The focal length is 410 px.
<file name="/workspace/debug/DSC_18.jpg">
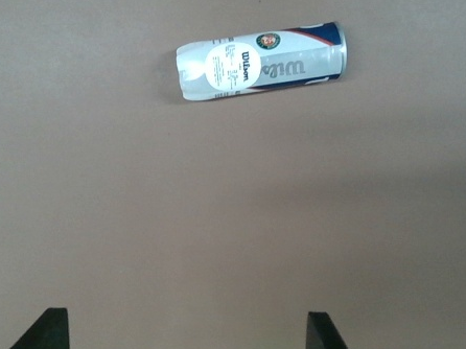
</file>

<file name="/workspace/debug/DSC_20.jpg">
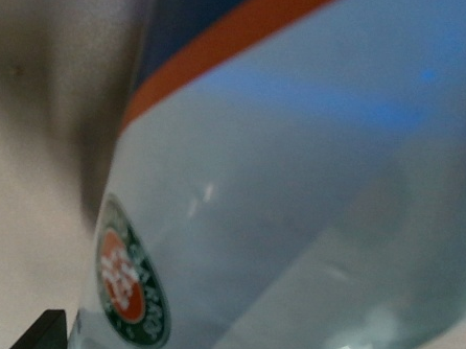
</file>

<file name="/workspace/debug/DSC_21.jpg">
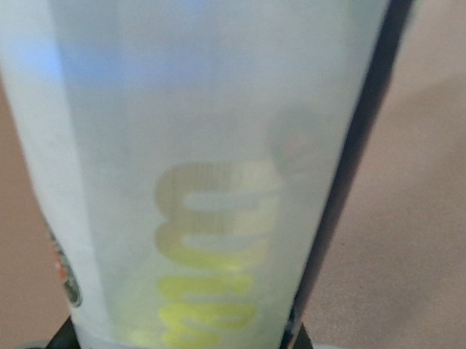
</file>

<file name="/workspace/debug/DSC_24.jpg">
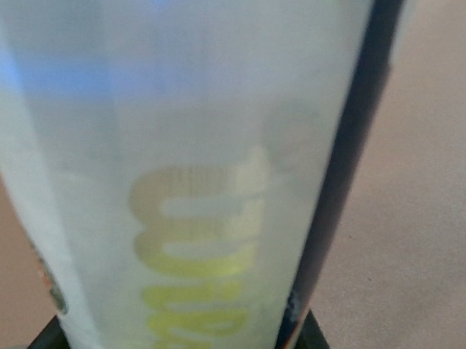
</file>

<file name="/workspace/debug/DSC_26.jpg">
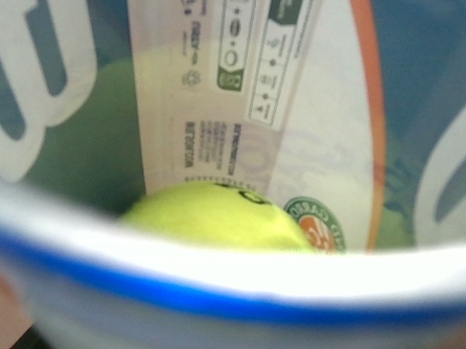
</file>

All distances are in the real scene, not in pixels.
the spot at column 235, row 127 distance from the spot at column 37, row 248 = 4 inches
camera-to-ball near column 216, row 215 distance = 7 inches
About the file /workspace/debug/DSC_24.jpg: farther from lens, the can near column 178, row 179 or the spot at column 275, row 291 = the spot at column 275, row 291
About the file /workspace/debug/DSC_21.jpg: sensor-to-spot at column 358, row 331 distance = 9 inches
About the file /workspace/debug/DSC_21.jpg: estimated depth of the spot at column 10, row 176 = 10 inches
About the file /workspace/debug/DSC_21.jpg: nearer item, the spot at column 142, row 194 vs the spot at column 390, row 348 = the spot at column 142, row 194
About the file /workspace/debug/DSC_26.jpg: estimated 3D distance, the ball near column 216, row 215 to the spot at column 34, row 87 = 3 inches
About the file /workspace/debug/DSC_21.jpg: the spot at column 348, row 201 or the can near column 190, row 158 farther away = the spot at column 348, row 201
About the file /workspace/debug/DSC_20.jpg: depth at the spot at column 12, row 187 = 6 inches
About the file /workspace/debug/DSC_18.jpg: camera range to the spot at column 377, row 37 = 23 inches
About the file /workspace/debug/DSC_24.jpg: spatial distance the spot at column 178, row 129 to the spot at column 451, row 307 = 9 inches
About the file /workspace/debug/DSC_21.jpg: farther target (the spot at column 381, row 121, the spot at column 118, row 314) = the spot at column 381, row 121
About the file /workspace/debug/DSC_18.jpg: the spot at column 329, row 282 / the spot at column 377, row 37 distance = 15 inches
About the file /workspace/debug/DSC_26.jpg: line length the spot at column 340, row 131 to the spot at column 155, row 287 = 4 inches
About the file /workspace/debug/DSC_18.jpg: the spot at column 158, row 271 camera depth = 25 inches
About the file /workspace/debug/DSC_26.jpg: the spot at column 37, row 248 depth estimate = 4 inches
